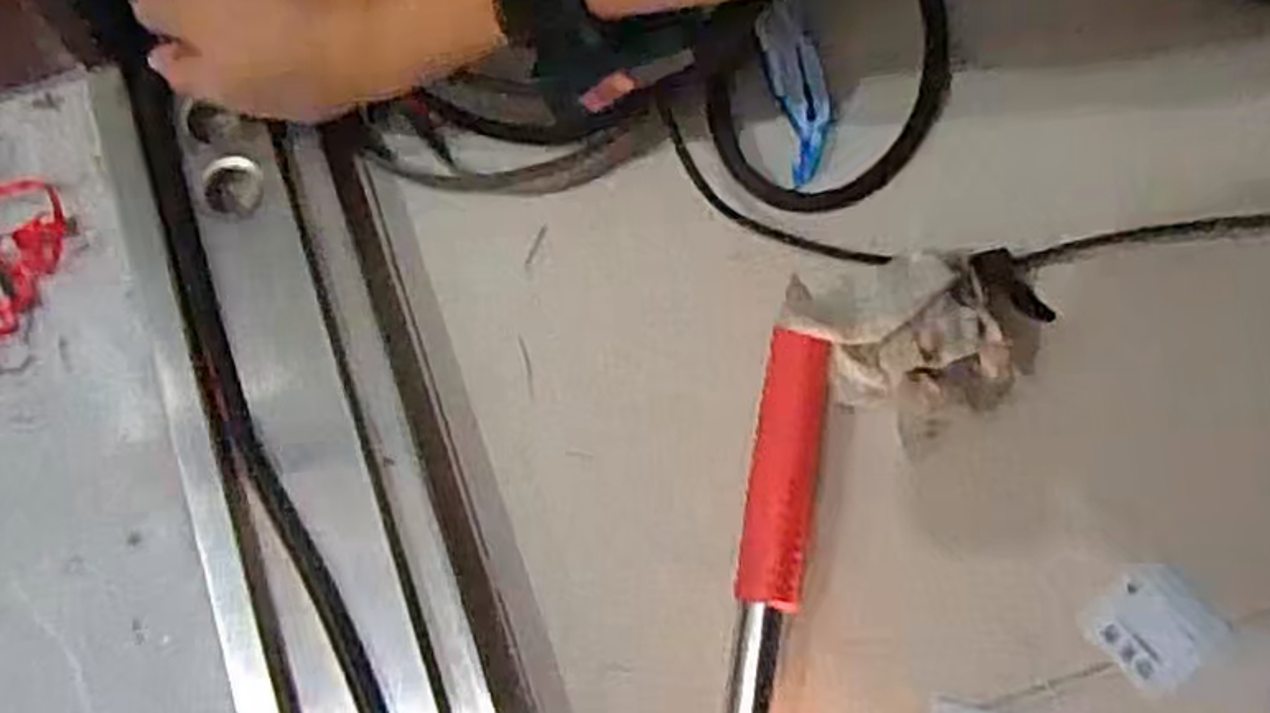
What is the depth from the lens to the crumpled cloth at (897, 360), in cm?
49.8
